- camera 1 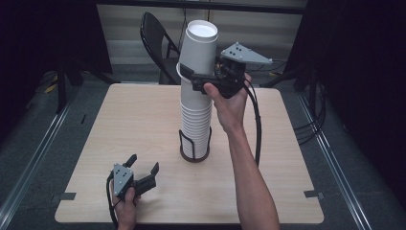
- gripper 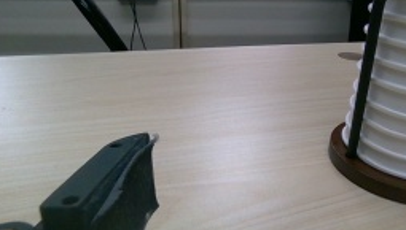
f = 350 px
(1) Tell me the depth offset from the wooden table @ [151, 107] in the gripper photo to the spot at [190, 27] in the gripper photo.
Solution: about 1333 mm
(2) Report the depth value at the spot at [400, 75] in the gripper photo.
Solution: about 182 mm
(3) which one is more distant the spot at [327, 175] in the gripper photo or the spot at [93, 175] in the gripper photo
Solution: the spot at [327, 175] in the gripper photo
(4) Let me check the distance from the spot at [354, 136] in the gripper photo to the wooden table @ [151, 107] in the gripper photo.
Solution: about 190 mm
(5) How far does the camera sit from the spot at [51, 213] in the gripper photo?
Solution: about 65 mm
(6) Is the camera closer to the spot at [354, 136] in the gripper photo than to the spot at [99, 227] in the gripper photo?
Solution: no
